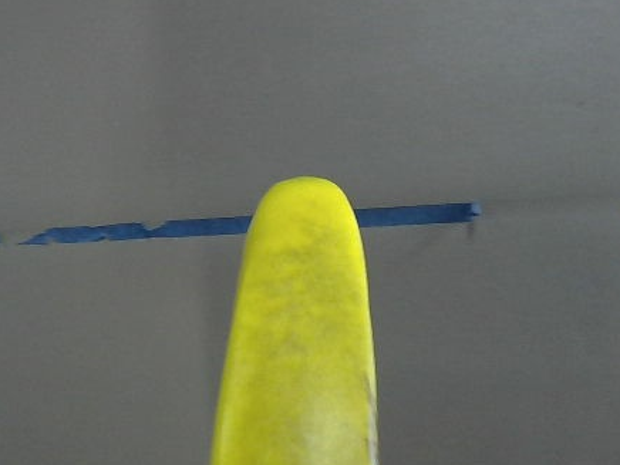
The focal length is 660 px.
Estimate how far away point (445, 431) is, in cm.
32.4
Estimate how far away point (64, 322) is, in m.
0.398
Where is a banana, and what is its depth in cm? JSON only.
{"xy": [295, 452], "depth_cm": 12.2}
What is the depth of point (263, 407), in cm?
12.9
